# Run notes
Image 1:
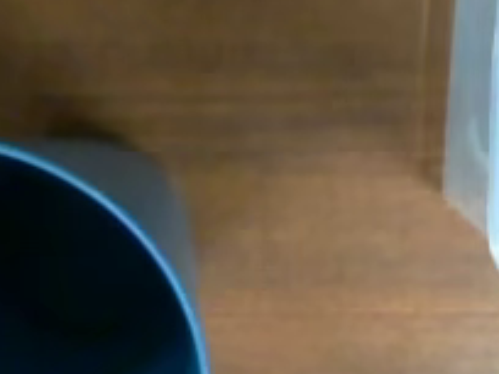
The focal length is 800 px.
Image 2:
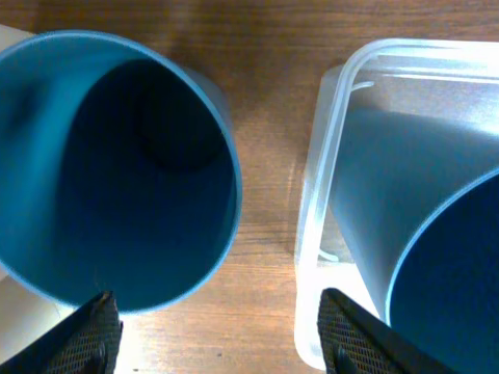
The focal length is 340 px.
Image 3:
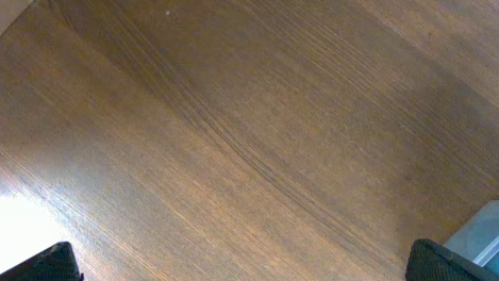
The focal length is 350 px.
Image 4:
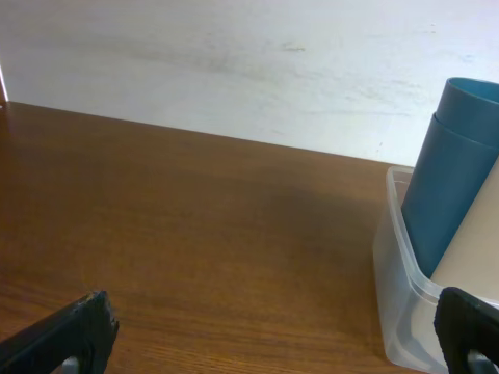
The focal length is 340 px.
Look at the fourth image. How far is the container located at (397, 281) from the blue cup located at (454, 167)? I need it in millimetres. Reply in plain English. The Euclidean distance from the container located at (397, 281) to the blue cup located at (454, 167) measures 98 millimeters.
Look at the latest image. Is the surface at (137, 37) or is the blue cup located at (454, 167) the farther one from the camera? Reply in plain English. Between the surface at (137, 37) and the blue cup located at (454, 167), the more distant from the lens is the surface at (137, 37).
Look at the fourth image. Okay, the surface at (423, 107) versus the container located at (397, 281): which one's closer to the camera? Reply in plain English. Looking at the surface at (423, 107) and the container located at (397, 281), what sits nearer the lens is the container located at (397, 281).
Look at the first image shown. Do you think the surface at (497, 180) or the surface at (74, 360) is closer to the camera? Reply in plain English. The nearer to the camera, of the surface at (497, 180) and the surface at (74, 360), is the surface at (497, 180).
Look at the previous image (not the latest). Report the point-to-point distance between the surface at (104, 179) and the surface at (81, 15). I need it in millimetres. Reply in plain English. The surface at (104, 179) and the surface at (81, 15) sit about 234 millimeters from each other.
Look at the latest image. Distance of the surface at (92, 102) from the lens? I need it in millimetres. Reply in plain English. As far as I can tell, the surface at (92, 102) is 664 millimeters from the camera.
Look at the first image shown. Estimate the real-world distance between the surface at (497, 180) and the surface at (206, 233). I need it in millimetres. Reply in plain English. The estimated distance from the surface at (206, 233) to the surface at (497, 180) is 130 millimeters.
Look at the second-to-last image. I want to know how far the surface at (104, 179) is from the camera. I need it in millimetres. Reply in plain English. Seen from the camera, the surface at (104, 179) lies at a depth of 455 millimeters.
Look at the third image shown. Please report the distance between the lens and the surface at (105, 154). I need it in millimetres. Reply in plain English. The camera is separated from the surface at (105, 154) by 459 millimeters.
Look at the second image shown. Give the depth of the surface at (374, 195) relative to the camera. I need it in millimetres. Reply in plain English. From where the picture was taken, the surface at (374, 195) is about 132 millimeters away.
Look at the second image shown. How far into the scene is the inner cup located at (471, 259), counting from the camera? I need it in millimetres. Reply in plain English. The depth of the inner cup located at (471, 259) is 169 millimeters.
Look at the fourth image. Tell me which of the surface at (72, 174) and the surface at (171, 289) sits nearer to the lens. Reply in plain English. Of the surface at (72, 174) and the surface at (171, 289), the one in front from the camera's view is the surface at (171, 289).
